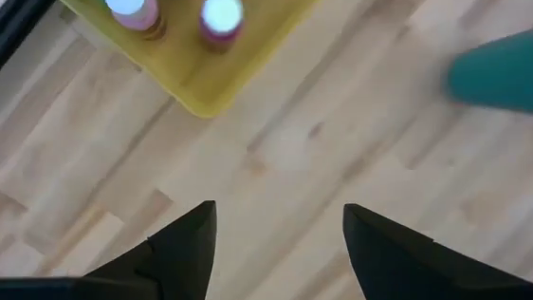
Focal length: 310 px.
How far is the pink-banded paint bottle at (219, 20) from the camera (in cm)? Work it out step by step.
Physical size ≈ 2.9 cm
Edges: (200, 20), (242, 20)
Size in pixels = 242 − 200 = 42 px
Depth = focal length × physical size / size in pixels = 310 × 2.9 / 42 = 21.4 cm
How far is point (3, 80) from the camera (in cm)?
28.9
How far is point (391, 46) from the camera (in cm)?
33.5
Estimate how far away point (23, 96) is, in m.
0.29
